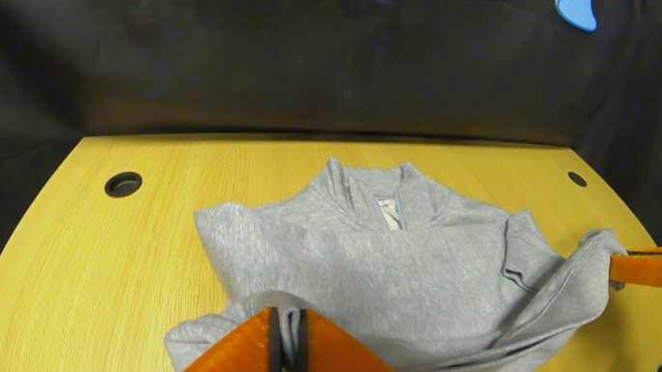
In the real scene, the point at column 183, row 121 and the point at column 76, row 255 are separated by 26.3 cm, point to point.
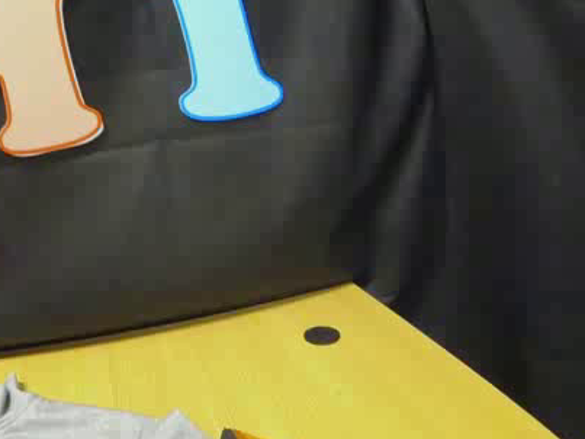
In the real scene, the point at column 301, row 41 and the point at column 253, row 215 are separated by 33.4 cm, point to point.
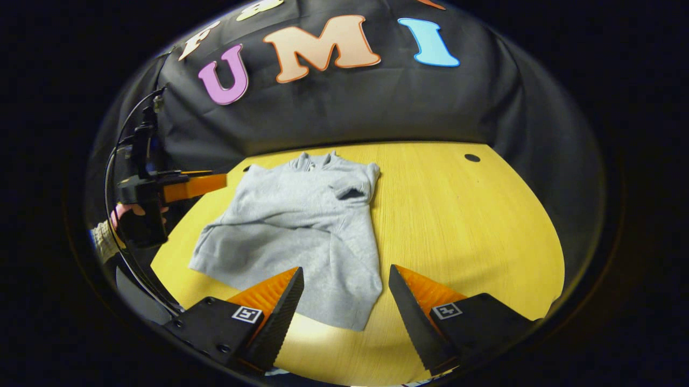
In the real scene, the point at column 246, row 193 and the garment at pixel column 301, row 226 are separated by 19.2 cm, point to point.
